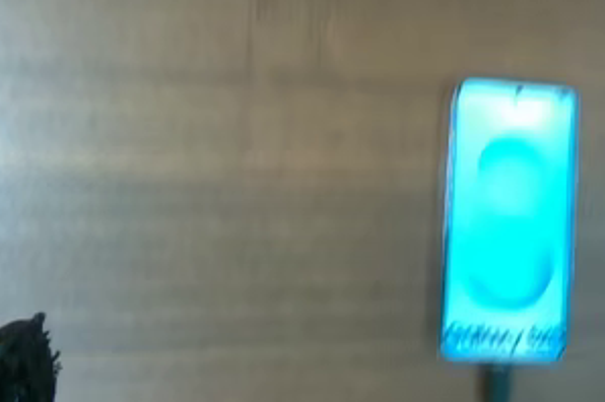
<question>How much length does the phone have?</question>
<answer>It comes to about 14.9 cm.</answer>
<question>Quick one: is the phone under 4.4 cm wide?</question>
<answer>No</answer>
